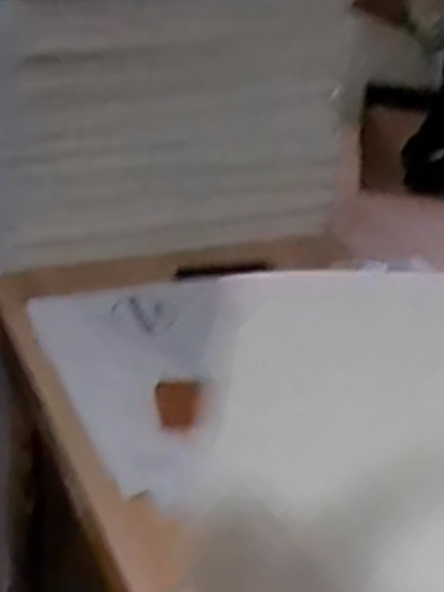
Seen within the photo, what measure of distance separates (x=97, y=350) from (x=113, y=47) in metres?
0.387

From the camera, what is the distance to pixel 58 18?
1243mm

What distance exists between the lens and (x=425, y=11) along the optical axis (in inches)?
85.40

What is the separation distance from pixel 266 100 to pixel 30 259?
0.409m

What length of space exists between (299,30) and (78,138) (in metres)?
0.399

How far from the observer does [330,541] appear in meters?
0.290

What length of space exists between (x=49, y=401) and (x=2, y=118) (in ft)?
1.224

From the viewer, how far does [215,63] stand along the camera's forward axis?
139.4 centimetres

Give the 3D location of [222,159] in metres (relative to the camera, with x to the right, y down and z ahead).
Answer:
(0.001, -0.199, 1.477)

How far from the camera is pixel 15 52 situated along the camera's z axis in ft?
3.926

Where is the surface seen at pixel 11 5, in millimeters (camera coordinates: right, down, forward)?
(-245, -337, 1193)

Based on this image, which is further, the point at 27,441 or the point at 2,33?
the point at 27,441

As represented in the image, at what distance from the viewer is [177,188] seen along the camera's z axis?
4.767ft

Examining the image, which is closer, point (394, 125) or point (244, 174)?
point (244, 174)

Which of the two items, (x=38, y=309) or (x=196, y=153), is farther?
(x=196, y=153)

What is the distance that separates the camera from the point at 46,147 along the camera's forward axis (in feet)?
4.285

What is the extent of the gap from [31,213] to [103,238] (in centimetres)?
12.7

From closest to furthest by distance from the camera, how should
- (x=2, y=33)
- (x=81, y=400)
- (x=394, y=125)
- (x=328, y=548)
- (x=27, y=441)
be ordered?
1. (x=328, y=548)
2. (x=2, y=33)
3. (x=81, y=400)
4. (x=27, y=441)
5. (x=394, y=125)

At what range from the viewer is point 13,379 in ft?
5.253

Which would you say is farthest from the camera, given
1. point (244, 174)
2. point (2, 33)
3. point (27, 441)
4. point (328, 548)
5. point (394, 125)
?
point (394, 125)

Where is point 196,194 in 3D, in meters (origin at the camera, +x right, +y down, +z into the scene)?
(-0.037, -0.147, 1.473)

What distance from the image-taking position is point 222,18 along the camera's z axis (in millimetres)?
1370

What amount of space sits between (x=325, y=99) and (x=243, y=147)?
0.147 meters
